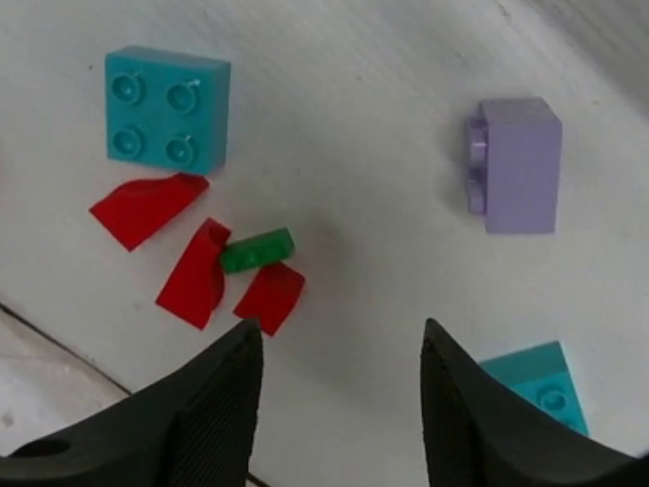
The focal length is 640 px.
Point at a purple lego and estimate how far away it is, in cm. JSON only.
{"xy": [514, 134], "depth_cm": 16.9}
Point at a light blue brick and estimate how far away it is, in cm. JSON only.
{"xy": [164, 97], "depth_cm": 18.1}
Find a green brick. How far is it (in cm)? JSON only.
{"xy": [273, 245], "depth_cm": 21.3}
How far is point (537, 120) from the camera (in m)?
0.170
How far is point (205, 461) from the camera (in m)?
0.096
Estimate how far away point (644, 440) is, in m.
0.247
